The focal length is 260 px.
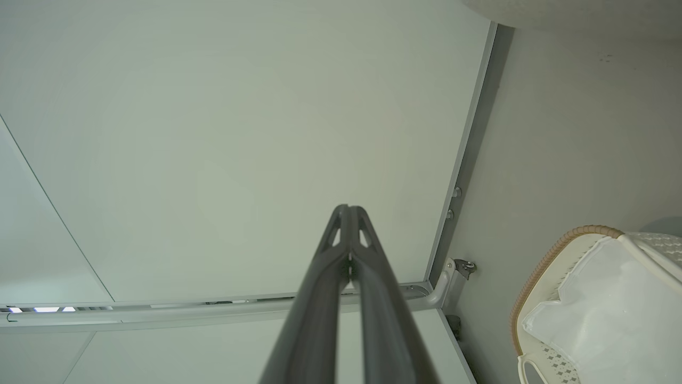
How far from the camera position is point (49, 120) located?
1.847 ft

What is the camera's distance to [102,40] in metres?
0.511

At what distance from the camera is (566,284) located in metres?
0.405

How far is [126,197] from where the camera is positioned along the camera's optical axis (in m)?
0.678

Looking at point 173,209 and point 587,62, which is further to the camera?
point 173,209

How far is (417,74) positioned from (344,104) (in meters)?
0.192

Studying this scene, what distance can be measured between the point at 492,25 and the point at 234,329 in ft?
3.504

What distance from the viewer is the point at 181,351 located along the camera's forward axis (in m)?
0.722

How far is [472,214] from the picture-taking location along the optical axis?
826 mm

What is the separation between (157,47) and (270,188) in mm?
400

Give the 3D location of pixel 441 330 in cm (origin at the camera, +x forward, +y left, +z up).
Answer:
(83.4, -32.8, -44.9)

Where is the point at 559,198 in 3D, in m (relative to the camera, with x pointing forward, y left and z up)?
(0.522, -0.447, -0.016)

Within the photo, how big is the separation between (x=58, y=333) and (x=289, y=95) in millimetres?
965

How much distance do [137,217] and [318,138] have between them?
0.543 m

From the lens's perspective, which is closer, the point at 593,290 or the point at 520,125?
the point at 593,290

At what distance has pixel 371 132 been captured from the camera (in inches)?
27.57

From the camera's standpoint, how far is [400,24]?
1.907 feet

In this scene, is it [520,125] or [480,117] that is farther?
[480,117]

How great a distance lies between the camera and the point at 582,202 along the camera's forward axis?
47.3 centimetres

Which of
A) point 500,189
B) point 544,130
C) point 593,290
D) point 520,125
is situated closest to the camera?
point 593,290

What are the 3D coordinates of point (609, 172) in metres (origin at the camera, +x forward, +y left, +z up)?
(0.424, -0.455, 0.031)

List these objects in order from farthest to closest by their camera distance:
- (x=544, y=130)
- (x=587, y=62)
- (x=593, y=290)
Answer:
(x=544, y=130) → (x=587, y=62) → (x=593, y=290)

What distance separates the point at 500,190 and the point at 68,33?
104.4 centimetres
